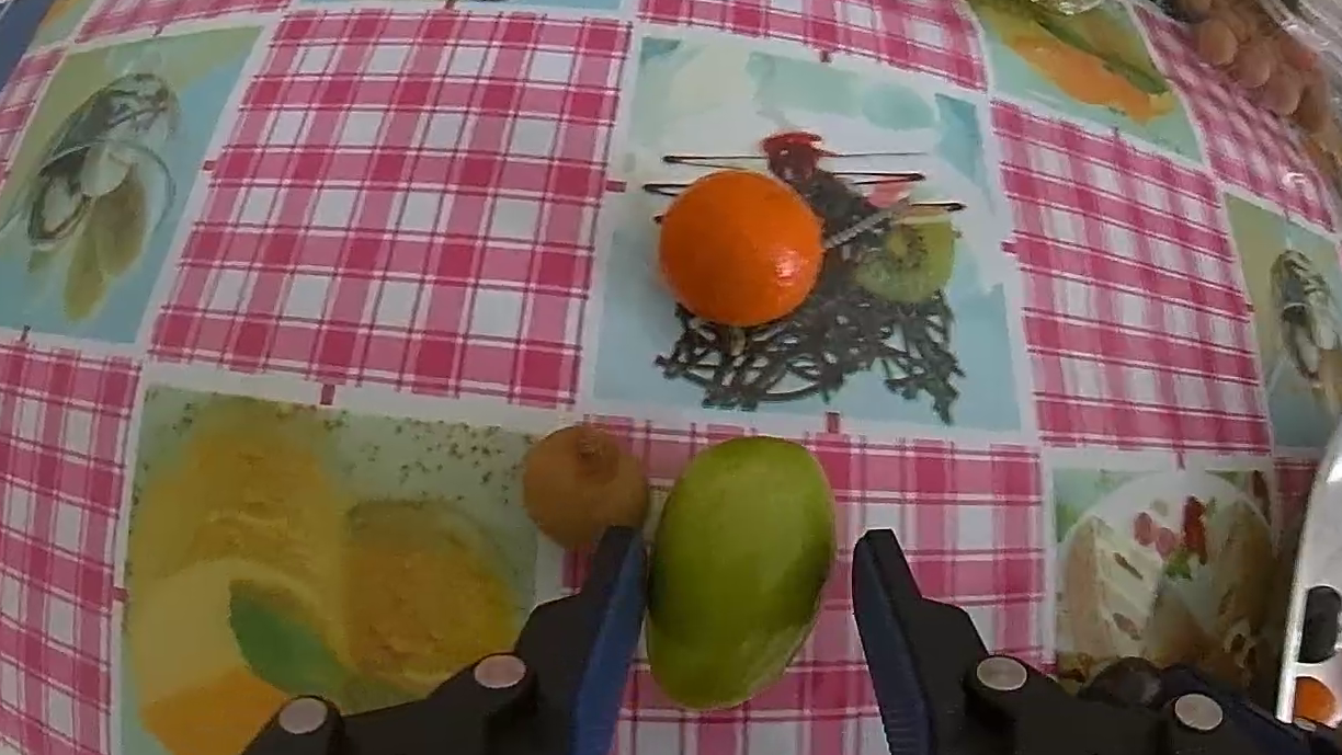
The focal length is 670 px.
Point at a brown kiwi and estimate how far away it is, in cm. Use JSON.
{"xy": [584, 484], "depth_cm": 12.6}
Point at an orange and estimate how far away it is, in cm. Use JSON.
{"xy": [740, 249], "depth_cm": 14.2}
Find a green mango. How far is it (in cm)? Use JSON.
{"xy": [738, 572], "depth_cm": 11.4}
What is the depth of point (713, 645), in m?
0.112
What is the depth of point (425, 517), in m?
0.135
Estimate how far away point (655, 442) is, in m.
0.153
